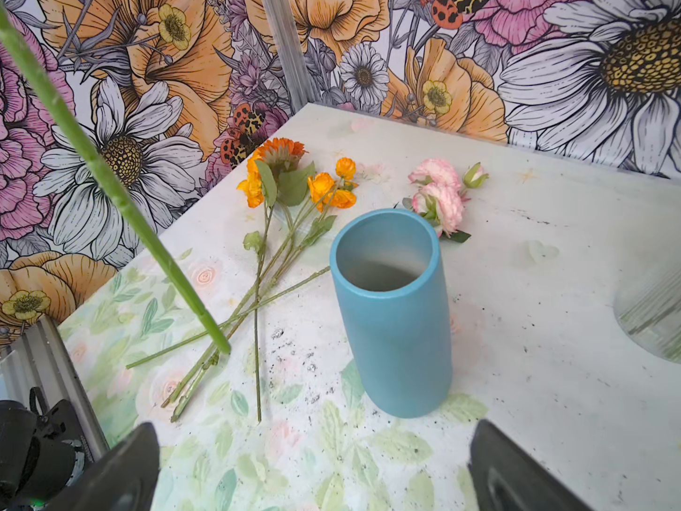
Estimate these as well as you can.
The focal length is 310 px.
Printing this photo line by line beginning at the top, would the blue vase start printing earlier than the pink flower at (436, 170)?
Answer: No
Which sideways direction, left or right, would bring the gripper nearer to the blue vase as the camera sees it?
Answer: Right
